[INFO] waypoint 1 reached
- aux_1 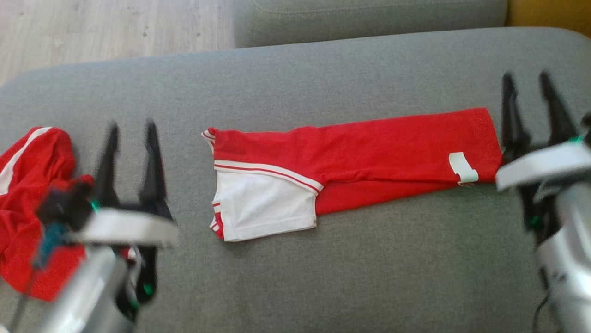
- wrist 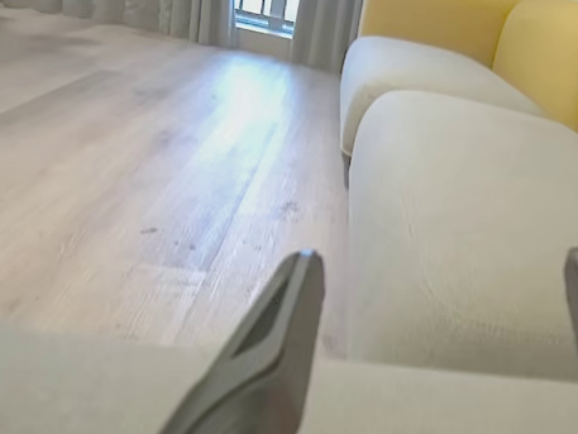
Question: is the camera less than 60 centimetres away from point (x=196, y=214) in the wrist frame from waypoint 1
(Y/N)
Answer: N

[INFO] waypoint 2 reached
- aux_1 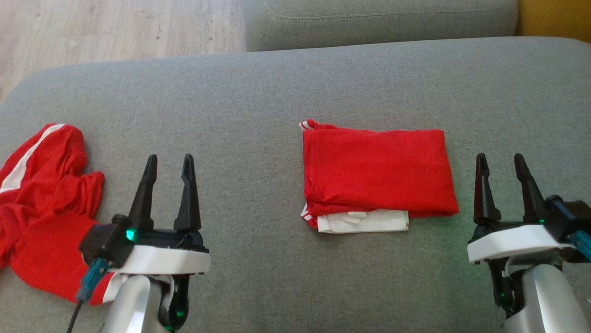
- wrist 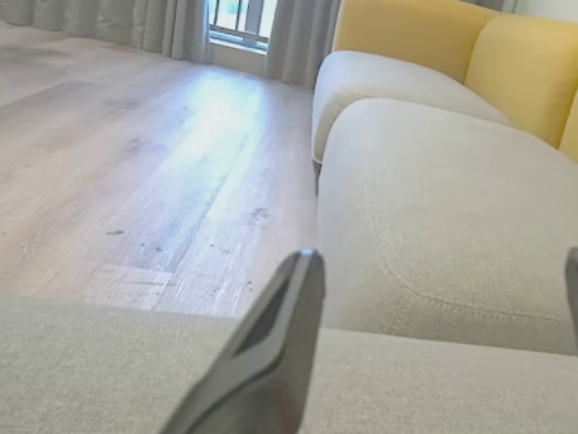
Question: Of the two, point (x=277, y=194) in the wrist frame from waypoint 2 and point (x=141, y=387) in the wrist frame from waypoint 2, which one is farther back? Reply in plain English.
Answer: Point (x=277, y=194) in the wrist frame from waypoint 2 is the farther one.

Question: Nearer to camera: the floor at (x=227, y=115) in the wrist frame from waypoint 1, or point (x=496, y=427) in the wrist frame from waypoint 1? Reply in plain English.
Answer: Point (x=496, y=427) in the wrist frame from waypoint 1, it seems.

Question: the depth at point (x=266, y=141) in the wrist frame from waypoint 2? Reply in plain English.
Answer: That's 233.1 centimetres.

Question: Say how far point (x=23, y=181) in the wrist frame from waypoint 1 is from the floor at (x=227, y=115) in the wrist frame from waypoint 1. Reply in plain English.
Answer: That's roughly 91.4 centimetres.

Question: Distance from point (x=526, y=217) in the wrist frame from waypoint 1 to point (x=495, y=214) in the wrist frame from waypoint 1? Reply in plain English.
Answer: Straight line: 4.3 centimetres.

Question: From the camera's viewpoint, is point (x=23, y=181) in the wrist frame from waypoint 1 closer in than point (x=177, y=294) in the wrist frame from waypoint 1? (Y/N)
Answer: N

